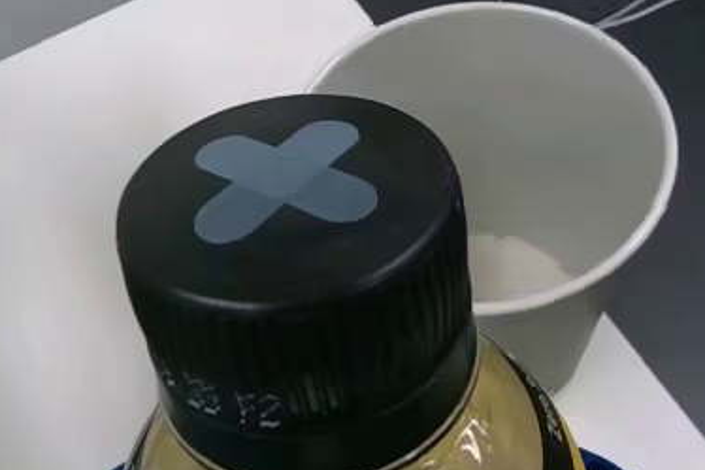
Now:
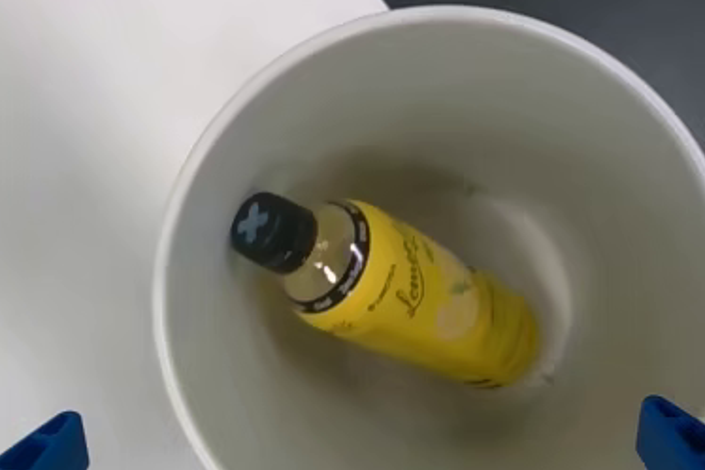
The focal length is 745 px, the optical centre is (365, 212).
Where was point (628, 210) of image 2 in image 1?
[609, 163]
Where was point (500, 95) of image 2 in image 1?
[521, 89]
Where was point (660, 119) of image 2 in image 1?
[619, 58]
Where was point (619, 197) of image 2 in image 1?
[603, 157]
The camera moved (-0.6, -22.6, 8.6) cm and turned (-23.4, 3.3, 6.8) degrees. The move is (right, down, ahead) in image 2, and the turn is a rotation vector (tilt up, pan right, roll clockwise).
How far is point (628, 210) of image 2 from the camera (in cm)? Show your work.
Same point in image 1: (609, 163)
Lens distortion: small
Corrected for the turn = (609, 163) rotated by (23.4, -3.3, -6.8) degrees = (562, -197)
Shift in y = -197 - 210 = -407 px
Pixels from centre = -197 - 212 = -409 px
Depth = (focal length × move down - pixels from centre × move ahead) / shift = (745 × (-22.6) - (-409) × 8.6) / (-407) = (-16837 - (-3517.4)) / (-407) = -13319.6 / (-407) = 32.7 cm
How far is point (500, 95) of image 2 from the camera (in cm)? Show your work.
Same point in image 1: (521, 89)
Lens distortion: small
Corrected for the turn = (521, 89) rotated by (23.4, -3.3, -6.8) degrees = (461, -283)
Shift in y = -283 - 95 = -378 px
Pixels from centre = -283 - 212 = -495 px
Depth = (focal length × move down - pixels from centre × move ahead) / shift = (745 × (-22.6) - (-495) × 8.6) / (-378) = (-16837 - (-4257)) / (-378) = -12580 / (-378) = 33.3 cm
